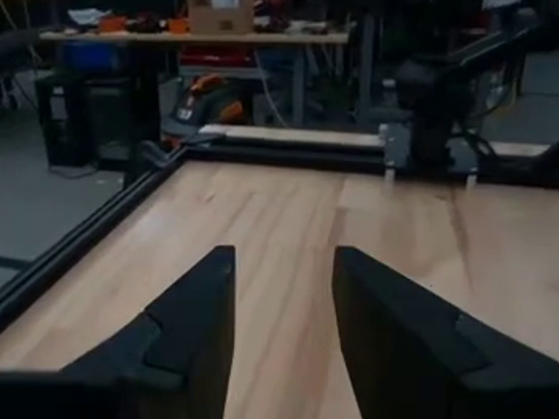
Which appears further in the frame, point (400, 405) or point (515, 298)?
point (515, 298)

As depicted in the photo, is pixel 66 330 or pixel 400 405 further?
pixel 66 330

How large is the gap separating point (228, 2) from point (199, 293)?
2.787m

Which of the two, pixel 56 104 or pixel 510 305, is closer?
pixel 510 305

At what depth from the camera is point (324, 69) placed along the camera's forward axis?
3.391 meters

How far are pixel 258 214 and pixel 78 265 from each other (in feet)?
0.723

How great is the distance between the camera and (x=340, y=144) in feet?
2.678

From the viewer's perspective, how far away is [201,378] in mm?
63

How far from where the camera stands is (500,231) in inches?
23.58

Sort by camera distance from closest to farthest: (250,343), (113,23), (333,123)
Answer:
(250,343)
(113,23)
(333,123)

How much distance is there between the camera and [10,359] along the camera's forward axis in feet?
1.293

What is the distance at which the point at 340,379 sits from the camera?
1.272 feet

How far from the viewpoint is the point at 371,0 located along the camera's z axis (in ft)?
1.752

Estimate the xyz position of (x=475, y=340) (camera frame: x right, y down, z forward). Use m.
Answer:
(0.025, 0.017, 0.069)

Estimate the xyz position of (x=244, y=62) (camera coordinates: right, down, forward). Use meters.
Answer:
(-0.248, -1.021, 3.538)

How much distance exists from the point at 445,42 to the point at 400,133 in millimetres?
184

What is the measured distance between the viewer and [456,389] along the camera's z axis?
62 millimetres

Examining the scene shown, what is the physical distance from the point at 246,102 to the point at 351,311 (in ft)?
8.206

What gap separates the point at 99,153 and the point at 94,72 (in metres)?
0.505

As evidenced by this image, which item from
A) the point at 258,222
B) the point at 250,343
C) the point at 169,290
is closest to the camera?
the point at 169,290

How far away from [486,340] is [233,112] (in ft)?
7.753

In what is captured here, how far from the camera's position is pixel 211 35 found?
106.03 inches

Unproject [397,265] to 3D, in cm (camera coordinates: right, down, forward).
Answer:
(11.7, 5.5, 53.3)
